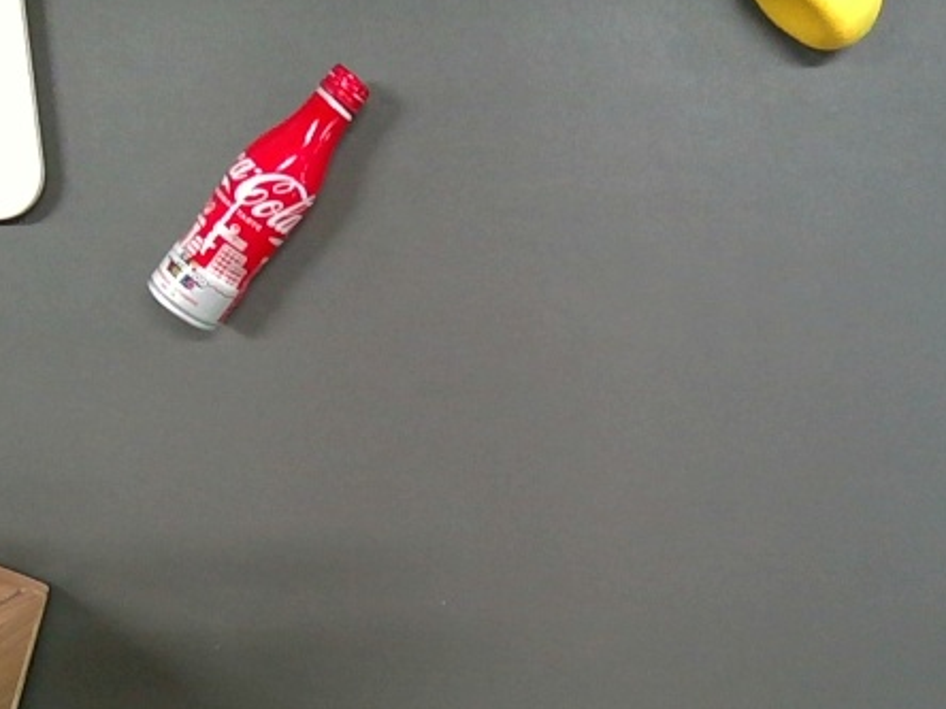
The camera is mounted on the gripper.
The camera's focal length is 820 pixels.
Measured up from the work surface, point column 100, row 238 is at 0.0 inches.
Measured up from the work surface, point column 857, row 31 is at 0.8 inches.
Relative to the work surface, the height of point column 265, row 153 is 2.0 inches.
